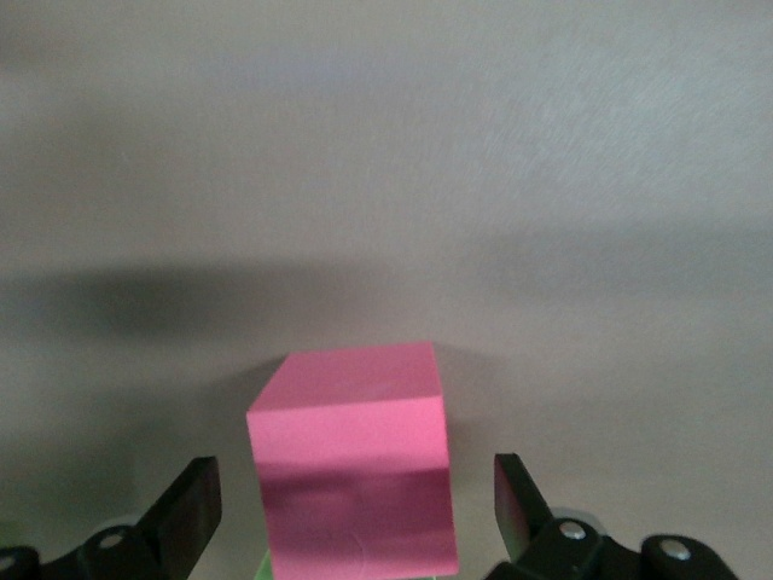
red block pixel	x=352, y=465
